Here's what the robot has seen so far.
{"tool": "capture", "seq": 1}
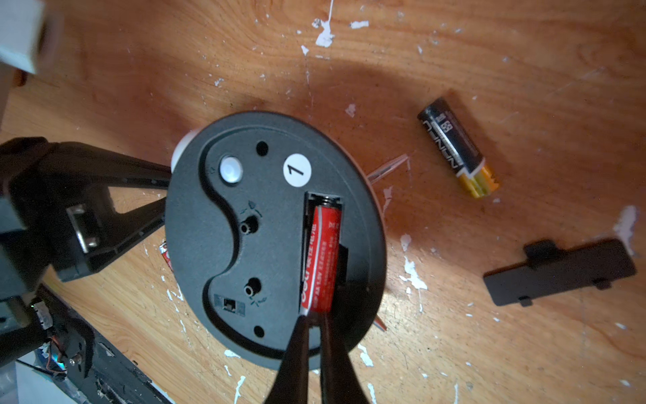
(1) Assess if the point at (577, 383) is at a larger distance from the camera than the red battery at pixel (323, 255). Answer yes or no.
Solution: Yes.
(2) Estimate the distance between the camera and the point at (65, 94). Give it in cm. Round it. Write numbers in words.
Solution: Twenty-four centimetres.
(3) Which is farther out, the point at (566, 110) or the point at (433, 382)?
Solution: The point at (433, 382).
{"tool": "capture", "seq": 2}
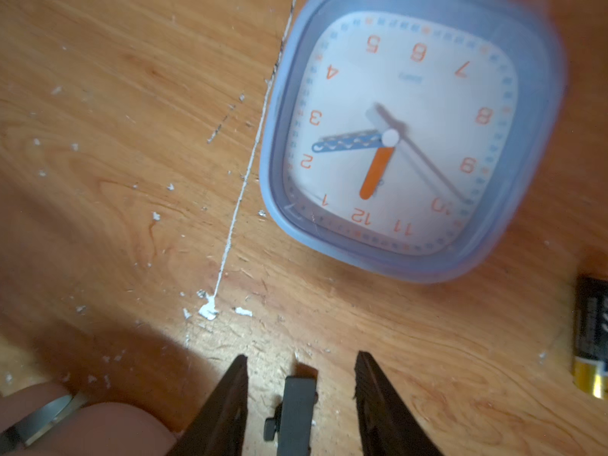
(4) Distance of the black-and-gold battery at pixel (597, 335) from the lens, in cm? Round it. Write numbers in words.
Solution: Twelve centimetres.
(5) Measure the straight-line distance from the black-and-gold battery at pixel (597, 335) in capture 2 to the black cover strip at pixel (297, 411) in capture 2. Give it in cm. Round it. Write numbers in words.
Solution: Fifteen centimetres.
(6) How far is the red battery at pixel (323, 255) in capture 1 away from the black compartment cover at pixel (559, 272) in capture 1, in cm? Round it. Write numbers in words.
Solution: Twelve centimetres.
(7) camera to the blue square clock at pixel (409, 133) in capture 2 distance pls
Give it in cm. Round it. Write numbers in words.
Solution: Ten centimetres.
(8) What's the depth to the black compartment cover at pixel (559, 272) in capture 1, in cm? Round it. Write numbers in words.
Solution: Eleven centimetres.
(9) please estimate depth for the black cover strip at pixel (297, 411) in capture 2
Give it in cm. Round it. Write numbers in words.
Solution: Fourteen centimetres.
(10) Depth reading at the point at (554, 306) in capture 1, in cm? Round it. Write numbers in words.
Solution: Eleven centimetres.
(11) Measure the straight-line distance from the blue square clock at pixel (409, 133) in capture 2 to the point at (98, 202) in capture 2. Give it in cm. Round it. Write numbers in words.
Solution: Eighteen centimetres.
